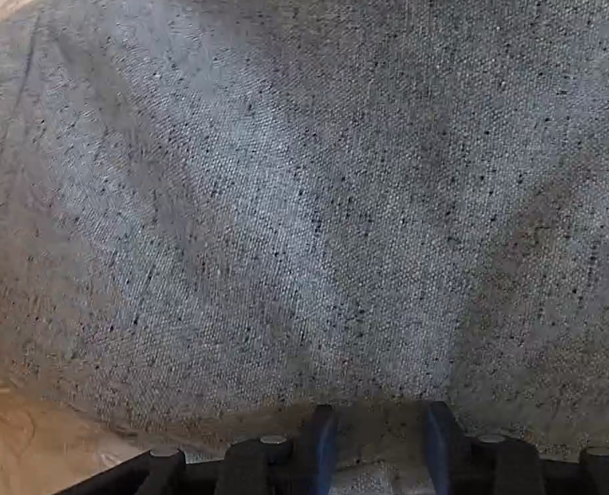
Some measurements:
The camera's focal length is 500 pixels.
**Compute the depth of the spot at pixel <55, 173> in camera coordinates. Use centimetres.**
17.4

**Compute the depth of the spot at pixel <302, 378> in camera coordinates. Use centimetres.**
14.2

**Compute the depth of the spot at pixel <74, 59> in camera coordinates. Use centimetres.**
17.4

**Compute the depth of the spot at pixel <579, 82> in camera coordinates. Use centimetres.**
11.8

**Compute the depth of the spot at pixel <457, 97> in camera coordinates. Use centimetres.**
12.9

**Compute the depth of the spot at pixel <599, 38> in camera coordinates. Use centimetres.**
11.5

